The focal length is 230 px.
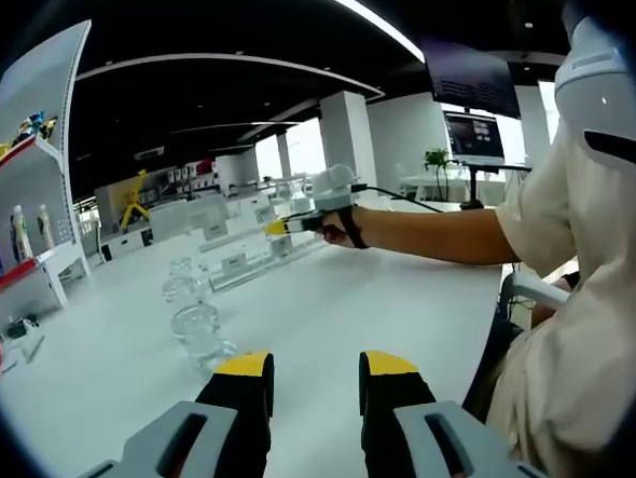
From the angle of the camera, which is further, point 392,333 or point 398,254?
point 398,254

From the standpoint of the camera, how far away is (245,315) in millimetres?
294

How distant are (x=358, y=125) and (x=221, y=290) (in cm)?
478.1

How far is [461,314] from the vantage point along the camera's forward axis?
0.22m

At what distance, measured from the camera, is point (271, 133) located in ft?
17.94

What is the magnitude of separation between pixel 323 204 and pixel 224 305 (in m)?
0.24

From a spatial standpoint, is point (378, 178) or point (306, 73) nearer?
point (306, 73)

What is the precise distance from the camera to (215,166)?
18.157 feet

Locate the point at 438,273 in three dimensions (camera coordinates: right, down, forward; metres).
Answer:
(0.192, 0.054, 0.323)

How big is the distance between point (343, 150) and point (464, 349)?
4762mm

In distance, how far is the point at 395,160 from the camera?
4951 mm

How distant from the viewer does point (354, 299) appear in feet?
0.99

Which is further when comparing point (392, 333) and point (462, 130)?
point (462, 130)

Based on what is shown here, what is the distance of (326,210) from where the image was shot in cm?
40.6

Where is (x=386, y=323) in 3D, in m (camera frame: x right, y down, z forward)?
(0.079, 0.097, 0.242)

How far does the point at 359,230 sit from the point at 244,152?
20.287ft

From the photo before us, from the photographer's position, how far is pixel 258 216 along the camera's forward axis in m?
0.47
